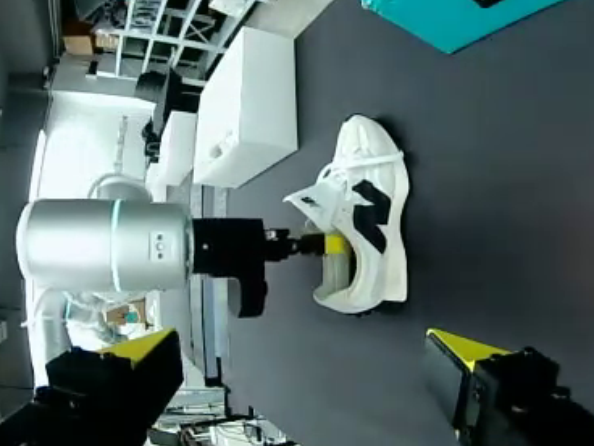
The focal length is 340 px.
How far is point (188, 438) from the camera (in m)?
1.804
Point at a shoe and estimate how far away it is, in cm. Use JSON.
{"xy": [355, 197], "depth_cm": 44.4}
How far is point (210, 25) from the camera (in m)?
3.949
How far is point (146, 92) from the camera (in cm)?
425.3
